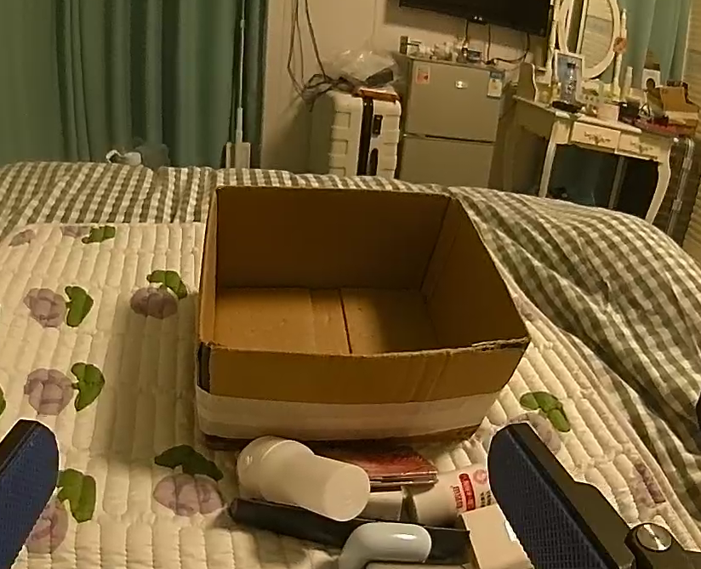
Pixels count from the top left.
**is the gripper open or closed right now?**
it's open, with the two jaws wide apart.

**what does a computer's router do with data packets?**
forwards them between networks

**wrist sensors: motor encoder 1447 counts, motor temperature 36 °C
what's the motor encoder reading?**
1447 counts

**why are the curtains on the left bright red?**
they aren't red, they're a green-teal colour.

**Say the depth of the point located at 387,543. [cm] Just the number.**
26.0

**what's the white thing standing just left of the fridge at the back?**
a suitcase

